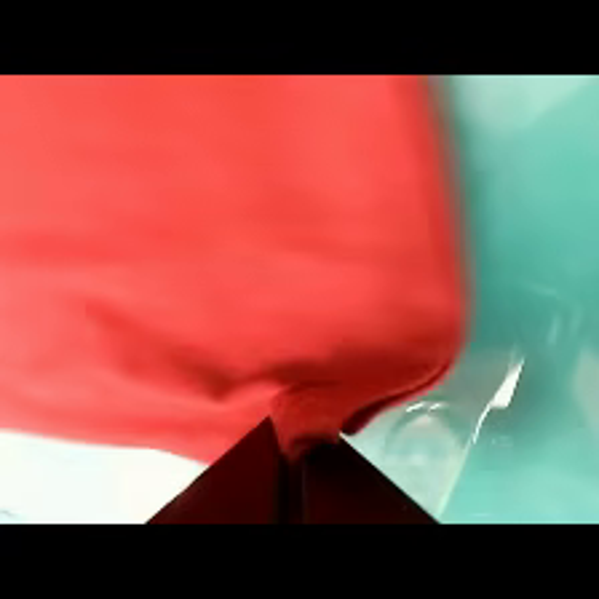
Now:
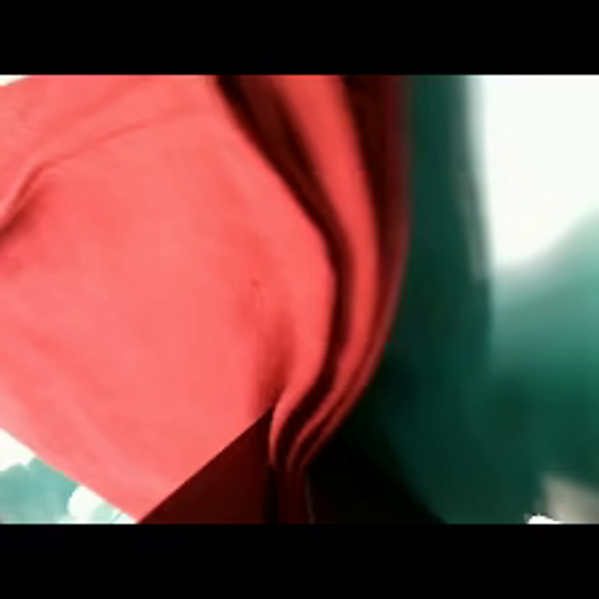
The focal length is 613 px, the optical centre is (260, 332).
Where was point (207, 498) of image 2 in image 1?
on the gripper
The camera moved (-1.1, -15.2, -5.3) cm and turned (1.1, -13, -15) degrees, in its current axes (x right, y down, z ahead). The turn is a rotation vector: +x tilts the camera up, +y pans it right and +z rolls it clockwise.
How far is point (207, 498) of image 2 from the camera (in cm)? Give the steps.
In image 1: it moves with the camera, so can't triangulate
Estimated depth ≈ 11.4 cm
